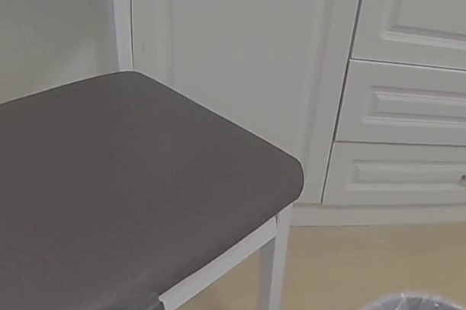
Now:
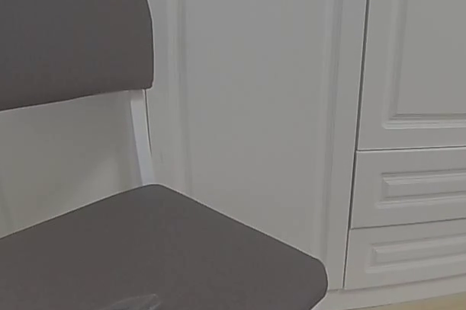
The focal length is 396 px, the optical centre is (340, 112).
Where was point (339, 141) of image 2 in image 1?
[333, 46]
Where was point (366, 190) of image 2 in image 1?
[355, 102]
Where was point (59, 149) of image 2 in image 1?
[36, 32]
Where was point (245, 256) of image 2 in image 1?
[217, 147]
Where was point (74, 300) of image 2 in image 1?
[28, 179]
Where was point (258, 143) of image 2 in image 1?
[247, 39]
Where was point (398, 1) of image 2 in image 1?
out of view
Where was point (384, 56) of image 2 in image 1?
out of view
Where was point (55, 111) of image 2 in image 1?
out of view
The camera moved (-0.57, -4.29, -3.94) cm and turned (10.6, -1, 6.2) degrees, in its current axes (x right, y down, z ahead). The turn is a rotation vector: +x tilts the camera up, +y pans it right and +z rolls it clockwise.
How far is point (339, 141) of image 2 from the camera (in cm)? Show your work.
Match in image 1: (333, 46)
Lens distortion: small
Without the rotation = (333, 46) rotated by (-10.6, 1, -6.2) degrees = (337, 120)
Shift in y = 120 - 141 = -21 px
Pixels from centre = 120 - 112 = 8 px
Depth = (focal length * move down - pixels from centre * move ahead) / shift = (396 * (-4.29) - 8 * (-3.94)) / (-21) = (-1698.84 - (-31.52)) / (-21) = -1667.32 / (-21) = 79.4 cm
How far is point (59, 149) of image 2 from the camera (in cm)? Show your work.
Match in image 1: (36, 32)
Lens distortion: too large to triangulate
Estimated depth ~ 65.6 cm
